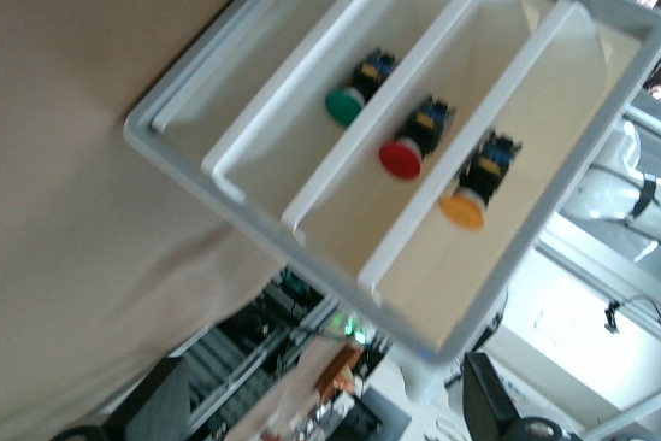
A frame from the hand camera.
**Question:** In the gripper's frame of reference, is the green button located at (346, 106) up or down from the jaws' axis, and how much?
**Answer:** 111 millimetres up

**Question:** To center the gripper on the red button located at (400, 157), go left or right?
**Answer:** right

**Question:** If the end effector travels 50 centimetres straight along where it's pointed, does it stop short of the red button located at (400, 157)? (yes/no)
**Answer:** no

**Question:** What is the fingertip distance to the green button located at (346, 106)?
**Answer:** 272 millimetres

